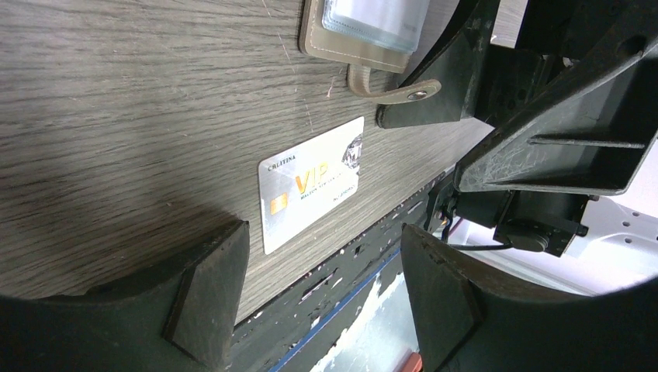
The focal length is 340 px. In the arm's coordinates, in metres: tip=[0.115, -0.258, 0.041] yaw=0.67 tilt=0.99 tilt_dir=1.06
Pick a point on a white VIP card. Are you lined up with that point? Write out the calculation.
White VIP card: at (309, 174)
Going straight down, the gripper lands at: (275, 206)
Offset right in the image ≈ 0.026 m
Offset up in the image ≈ 0.006 m
Image right, in the arm's axes = (cos(yaw), sin(yaw)) = (cos(0.67), sin(0.67)) = (0.784, 0.621)
Image up, in the arm's axes = (-sin(yaw), cos(yaw)) = (-0.621, 0.784)
Move = offset right × image right + offset up × image up = 0.026 × (0.784, 0.621) + 0.006 × (-0.621, 0.784) = (0.017, 0.021) m
Target = tip + move = (0.115, -0.258) + (0.017, 0.021) = (0.132, -0.237) m
Length of the move = √(0.017² + 0.021²) = 0.027 m
Lined up (within 0.02 m)? 0.027 ≥ 0.02, so no
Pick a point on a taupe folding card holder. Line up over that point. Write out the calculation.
Taupe folding card holder: at (325, 44)
Going straight down, the gripper lands at: (275, 206)
Offset right in the image ≈ 0.032 m
Offset up in the image ≈ 0.070 m
Image right, in the arm's axes = (cos(yaw), sin(yaw)) = (cos(0.67), sin(0.67)) = (0.784, 0.621)
Image up, in the arm's axes = (-sin(yaw), cos(yaw)) = (-0.621, 0.784)
Move = offset right × image right + offset up × image up = 0.032 × (0.784, 0.621) + 0.070 × (-0.621, 0.784) = (-0.018, 0.075) m
Target = tip + move = (0.115, -0.258) + (-0.018, 0.075) = (0.097, -0.183) m
Length of the move = √((-0.018)² + 0.075²) = 0.077 m
Lined up before moving (within 0.02 m)? 0.077 ≥ 0.02, so no
